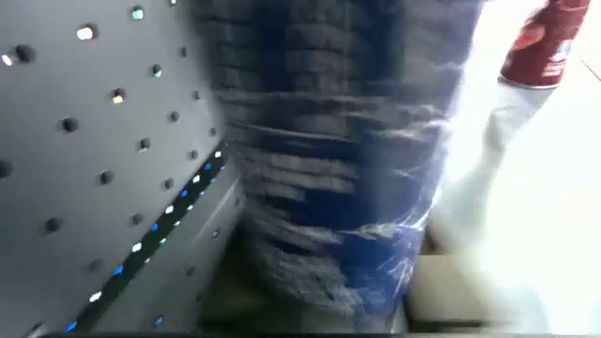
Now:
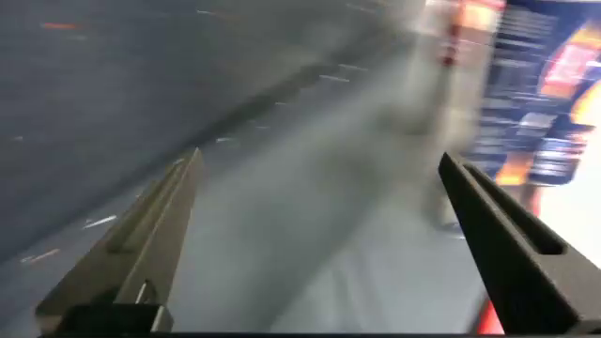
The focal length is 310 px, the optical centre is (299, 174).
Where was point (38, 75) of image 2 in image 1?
out of view
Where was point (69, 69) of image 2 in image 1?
out of view
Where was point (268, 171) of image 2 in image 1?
out of view
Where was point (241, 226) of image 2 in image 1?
out of view
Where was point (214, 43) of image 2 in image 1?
out of view
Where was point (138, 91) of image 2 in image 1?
out of view
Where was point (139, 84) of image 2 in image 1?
out of view
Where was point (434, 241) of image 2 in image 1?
out of view
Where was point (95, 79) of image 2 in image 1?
out of view
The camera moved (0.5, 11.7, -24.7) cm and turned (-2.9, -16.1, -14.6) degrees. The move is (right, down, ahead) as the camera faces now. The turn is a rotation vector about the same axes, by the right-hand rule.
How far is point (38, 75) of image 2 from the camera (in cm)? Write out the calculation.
Same point in image 1: out of view, so can't triangulate
Depth ~ 21.3 cm
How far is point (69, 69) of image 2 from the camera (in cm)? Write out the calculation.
Same point in image 1: out of view, so can't triangulate
Depth ~ 22.6 cm
